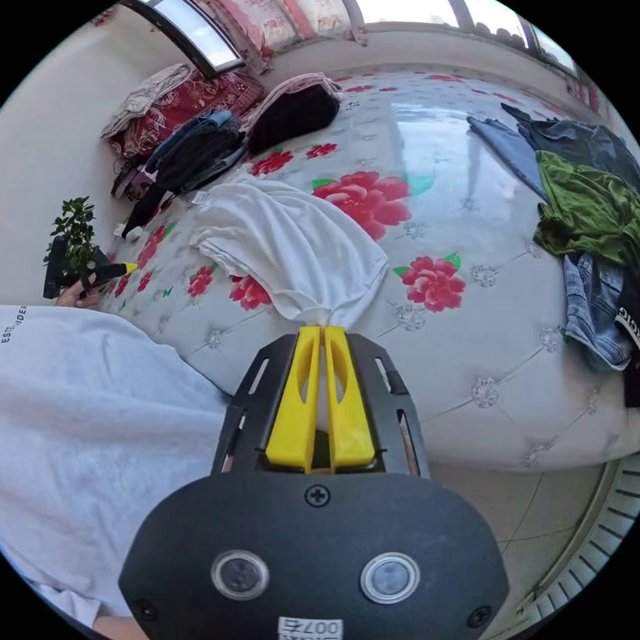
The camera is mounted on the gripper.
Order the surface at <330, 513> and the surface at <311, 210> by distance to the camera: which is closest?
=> The surface at <330, 513> is the nearer one.
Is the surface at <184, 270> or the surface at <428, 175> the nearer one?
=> That's the surface at <428, 175>.
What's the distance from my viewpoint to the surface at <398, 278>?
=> About 28.0 cm.
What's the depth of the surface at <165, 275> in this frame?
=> It's 51.8 cm away.
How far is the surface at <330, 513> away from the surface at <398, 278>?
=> It comes to 28.4 cm.
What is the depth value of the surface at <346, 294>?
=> Its depth is about 28.0 cm.
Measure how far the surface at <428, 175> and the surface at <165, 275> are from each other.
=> Close to 71.5 cm.
